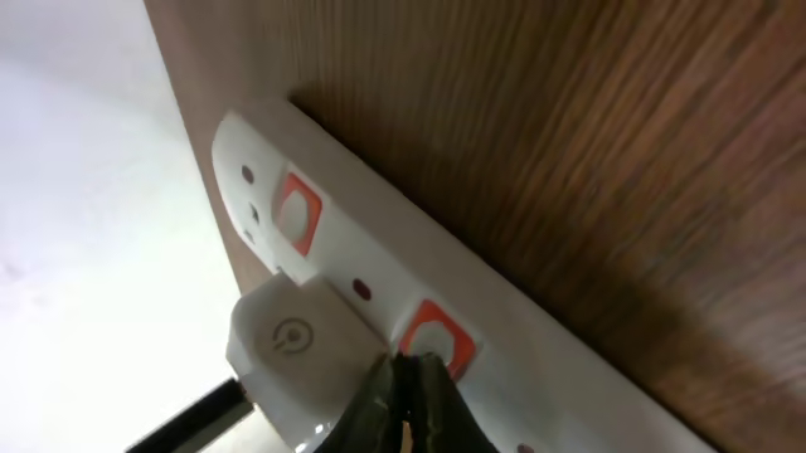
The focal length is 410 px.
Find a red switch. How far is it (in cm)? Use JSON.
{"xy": [435, 334], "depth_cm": 9.6}
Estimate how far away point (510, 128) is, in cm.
8.0
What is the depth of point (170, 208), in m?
0.279
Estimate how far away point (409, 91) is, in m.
0.094
